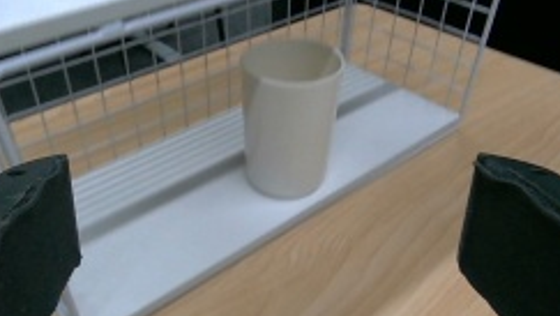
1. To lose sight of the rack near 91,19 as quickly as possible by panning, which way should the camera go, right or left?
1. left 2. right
2.
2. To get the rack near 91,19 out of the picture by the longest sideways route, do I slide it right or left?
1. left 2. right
2.
